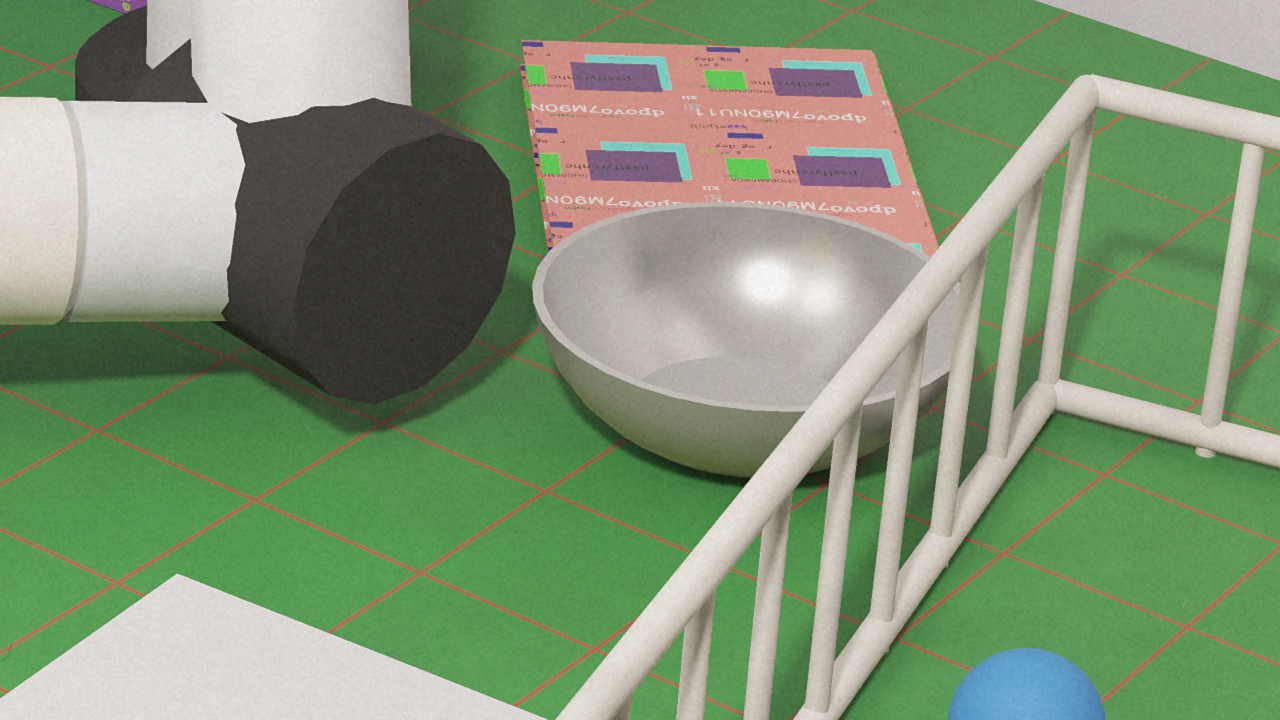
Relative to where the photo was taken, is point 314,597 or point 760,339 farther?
point 760,339

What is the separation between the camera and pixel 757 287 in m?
1.23

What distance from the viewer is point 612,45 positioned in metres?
1.40

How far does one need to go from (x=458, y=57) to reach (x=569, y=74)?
49 millimetres

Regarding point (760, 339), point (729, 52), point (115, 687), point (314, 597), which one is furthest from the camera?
point (729, 52)

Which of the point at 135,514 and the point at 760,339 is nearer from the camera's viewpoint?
the point at 135,514

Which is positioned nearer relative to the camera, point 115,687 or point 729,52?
point 115,687

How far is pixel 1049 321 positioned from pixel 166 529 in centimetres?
26.8

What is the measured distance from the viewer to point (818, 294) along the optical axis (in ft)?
4.03

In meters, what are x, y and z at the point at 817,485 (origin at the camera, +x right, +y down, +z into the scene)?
(0.051, 0.036, 1.170)

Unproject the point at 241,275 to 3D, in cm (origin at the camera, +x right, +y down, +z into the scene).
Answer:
(-10.9, -2.3, 112.7)

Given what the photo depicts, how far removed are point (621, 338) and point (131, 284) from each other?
6.30 inches

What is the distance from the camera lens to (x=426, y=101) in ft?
4.51

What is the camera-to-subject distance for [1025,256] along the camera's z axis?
3.738 ft

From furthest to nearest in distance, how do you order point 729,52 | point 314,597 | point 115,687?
point 729,52, point 314,597, point 115,687

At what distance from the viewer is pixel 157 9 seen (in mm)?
1288

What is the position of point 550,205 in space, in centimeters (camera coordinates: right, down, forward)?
(-2.8, -4.9, 129.2)

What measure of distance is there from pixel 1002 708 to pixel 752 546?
0.14m

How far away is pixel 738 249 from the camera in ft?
4.04

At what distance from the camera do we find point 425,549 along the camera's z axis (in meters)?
1.12

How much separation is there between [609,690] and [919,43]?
2.013ft

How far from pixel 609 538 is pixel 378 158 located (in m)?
0.12

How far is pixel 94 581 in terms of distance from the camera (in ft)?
3.60
